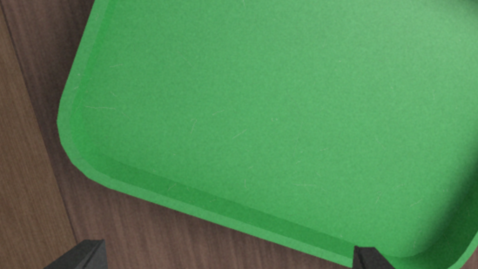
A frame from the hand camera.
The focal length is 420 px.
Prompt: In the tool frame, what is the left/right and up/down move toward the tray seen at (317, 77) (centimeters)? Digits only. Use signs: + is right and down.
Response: 4.1, -3.7

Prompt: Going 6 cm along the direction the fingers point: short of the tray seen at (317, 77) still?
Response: Yes.

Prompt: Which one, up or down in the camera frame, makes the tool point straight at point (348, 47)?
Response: up

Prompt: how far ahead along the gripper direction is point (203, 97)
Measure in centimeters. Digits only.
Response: 11.5

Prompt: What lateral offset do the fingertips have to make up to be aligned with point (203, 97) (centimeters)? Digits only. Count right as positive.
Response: -2.4

